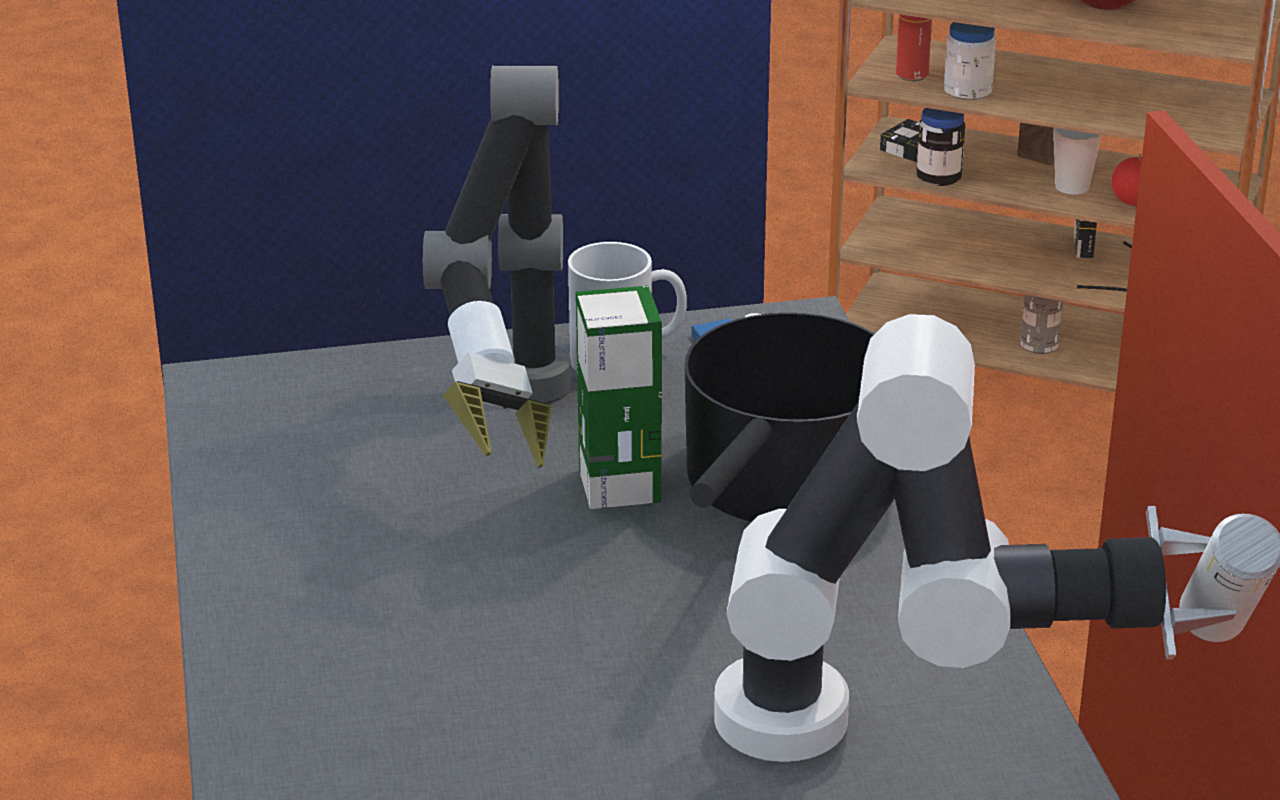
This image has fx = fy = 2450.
How wide do my fingers need to spread to hold the box at pixel <619, 396>? I need it in m. Tell me briefly.
Answer: The physical width of the box at pixel <619, 396> comes out to 0.08 m.
Guess how far the pot at pixel <771, 385> is from the lens. I need it in m. Tell me briefly.
Answer: The camera sees the pot at pixel <771, 385> at a depth of 2.38 m.
How long does the box at pixel <619, 396> measure from end to end? I need it in m. Tell me briefly.
Answer: The longest visible dimension of the box at pixel <619, 396> is 0.20 m.
